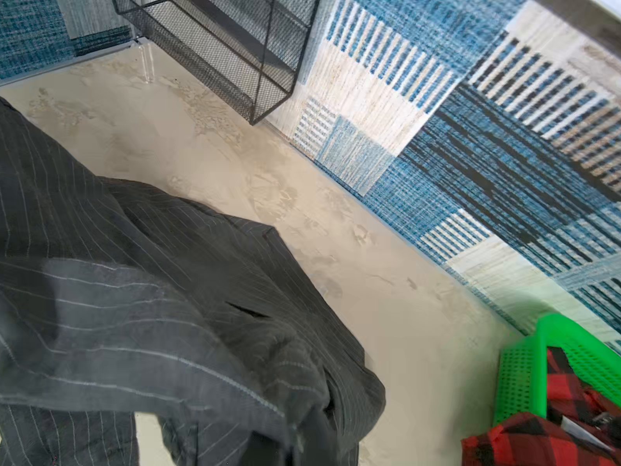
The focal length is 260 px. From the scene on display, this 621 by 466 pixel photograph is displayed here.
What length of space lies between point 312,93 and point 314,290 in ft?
1.129

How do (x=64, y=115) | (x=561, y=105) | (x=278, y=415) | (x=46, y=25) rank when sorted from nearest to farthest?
(x=278, y=415), (x=561, y=105), (x=64, y=115), (x=46, y=25)

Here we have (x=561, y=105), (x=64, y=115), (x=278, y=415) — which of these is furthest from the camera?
(x=64, y=115)

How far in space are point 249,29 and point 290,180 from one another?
10.49 inches

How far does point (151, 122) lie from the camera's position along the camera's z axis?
0.458m

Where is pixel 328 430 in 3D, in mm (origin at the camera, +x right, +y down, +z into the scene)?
(4, 45, 66)

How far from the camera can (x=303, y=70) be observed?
48.5 centimetres

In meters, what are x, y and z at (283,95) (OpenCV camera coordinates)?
(-0.054, -0.243, 0.491)

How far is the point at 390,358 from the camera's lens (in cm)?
42.6

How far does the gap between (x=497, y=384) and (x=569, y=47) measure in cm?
45.2

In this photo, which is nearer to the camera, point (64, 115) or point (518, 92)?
point (518, 92)

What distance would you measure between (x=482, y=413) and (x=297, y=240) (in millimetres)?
388

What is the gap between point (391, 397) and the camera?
15.64 inches

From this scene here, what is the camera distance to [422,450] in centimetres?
38.1

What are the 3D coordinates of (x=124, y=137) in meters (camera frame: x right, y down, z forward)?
(-0.322, -0.154, 0.425)

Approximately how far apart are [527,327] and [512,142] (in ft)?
1.214

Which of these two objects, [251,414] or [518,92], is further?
[518,92]

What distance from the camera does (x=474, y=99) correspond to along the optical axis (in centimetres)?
39.1

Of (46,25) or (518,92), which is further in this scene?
(46,25)

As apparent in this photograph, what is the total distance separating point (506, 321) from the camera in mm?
572

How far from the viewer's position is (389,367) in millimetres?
418

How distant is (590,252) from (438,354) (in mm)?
265

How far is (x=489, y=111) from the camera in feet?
1.283
